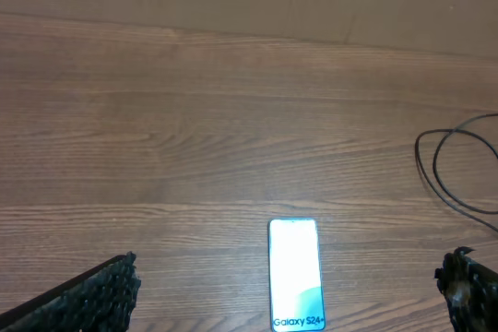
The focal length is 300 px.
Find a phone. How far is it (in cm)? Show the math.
Pixel: (294, 256)
Opposite edges: (270, 275), (320, 273)
Size in the image = √((320 − 270)² + (275 − 273)²) = 50 px
Actual size ≈ 7.4 cm
Distance from the camera = focal length × actual size / size in the image = 300 × 7.4 / 50 = 44.4 cm
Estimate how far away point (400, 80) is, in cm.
66.4
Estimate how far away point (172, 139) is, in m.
0.501
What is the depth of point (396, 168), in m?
0.560
